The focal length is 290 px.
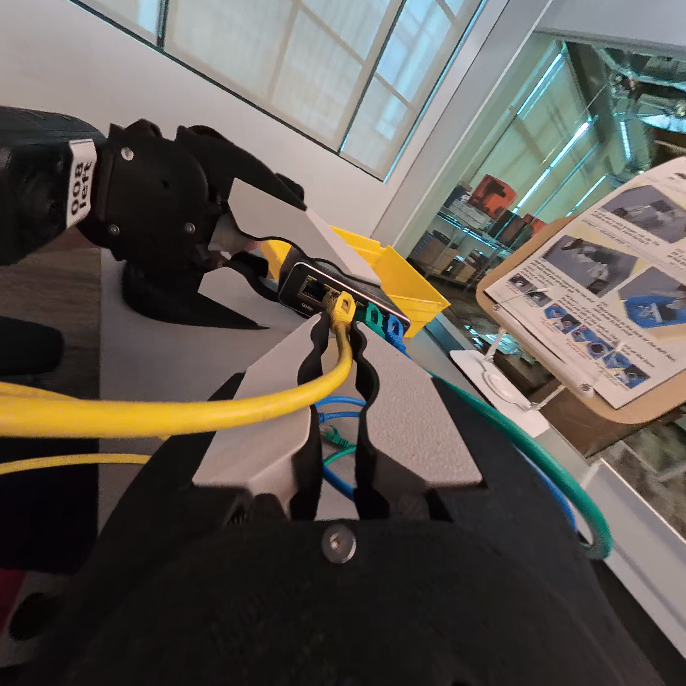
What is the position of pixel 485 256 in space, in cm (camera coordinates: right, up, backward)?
(218.6, 133.0, -441.9)

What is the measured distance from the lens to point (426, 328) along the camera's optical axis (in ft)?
2.247

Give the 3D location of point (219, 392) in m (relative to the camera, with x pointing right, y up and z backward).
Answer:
(-0.039, -0.016, -0.090)

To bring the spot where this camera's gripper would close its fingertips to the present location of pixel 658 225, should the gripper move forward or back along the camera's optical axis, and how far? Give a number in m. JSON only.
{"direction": "forward", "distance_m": 0.312}

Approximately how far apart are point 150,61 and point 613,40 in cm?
335.5

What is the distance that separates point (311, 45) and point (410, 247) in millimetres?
2185

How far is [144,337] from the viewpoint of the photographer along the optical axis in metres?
0.292

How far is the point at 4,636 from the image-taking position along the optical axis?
0.634 feet

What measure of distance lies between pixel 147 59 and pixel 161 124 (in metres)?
0.346

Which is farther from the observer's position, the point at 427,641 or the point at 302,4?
the point at 302,4

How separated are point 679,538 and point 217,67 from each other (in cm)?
310.6

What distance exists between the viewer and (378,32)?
2.393m

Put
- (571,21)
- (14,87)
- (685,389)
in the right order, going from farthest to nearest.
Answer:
(571,21), (14,87), (685,389)

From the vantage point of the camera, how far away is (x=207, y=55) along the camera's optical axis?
202.0cm

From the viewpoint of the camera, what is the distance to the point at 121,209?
155mm

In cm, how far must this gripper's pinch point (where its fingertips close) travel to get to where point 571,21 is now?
389.7

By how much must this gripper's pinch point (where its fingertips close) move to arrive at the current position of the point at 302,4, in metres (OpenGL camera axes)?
(-0.288, 2.428, -1.918)

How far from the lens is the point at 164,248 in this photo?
16.5cm

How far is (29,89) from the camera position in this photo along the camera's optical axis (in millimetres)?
1721

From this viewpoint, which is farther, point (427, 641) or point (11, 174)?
point (11, 174)

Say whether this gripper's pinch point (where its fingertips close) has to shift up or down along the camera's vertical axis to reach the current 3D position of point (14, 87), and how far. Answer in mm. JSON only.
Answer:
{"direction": "up", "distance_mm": 1487}

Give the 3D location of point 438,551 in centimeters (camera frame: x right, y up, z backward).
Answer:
(1.6, -3.6, -4.9)

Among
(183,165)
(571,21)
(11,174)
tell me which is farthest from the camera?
(571,21)

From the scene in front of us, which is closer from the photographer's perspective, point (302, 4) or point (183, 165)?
point (183, 165)

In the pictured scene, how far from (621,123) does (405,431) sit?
5743 millimetres

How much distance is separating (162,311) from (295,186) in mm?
224

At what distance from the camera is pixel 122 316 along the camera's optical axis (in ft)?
0.976
